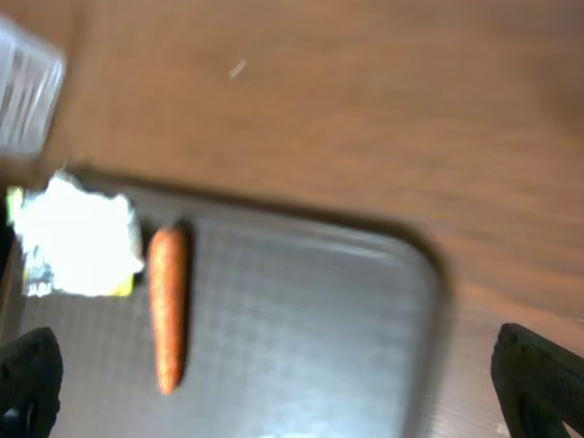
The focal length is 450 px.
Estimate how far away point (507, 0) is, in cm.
30.2
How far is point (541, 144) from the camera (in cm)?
28.3
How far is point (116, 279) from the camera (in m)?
0.389
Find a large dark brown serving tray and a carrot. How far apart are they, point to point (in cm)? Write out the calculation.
Large dark brown serving tray: at (320, 292), depth ~ 33.2 cm
Carrot: at (167, 252), depth ~ 36.3 cm
Offset in the image plane ~ 12.3 cm
Depth offset = 36.3 - 33.2 = 3.1 cm
Distance = sqrt(offset in the image plane**2 + depth offset**2) = sqrt(12.3**2 + 3.1**2) = 12.7 cm
